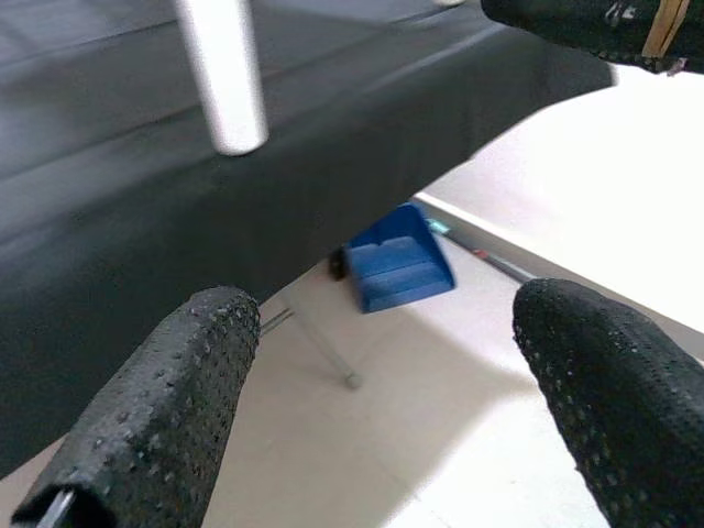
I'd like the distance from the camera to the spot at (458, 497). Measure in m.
Approx. 0.801 metres
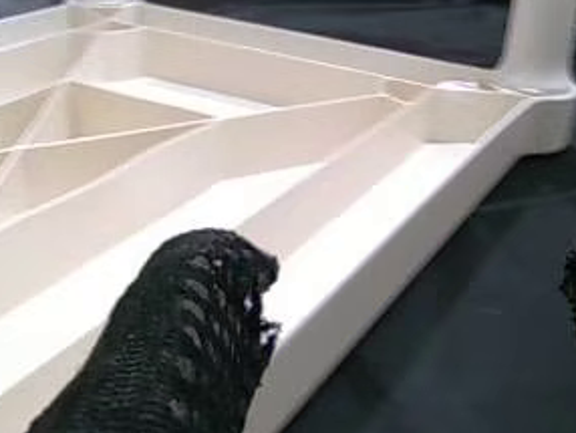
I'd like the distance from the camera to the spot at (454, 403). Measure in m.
Approx. 0.251 metres
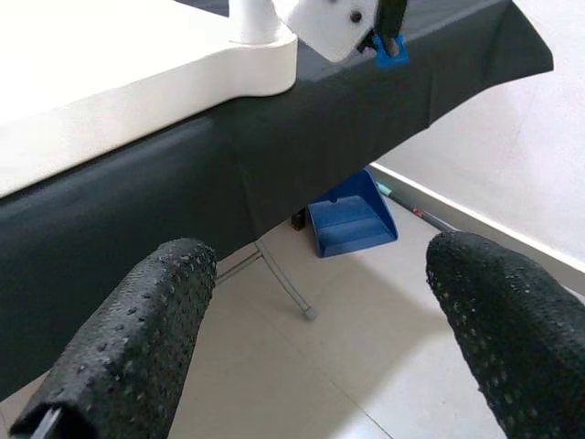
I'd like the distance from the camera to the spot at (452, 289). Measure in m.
Approx. 0.087 metres
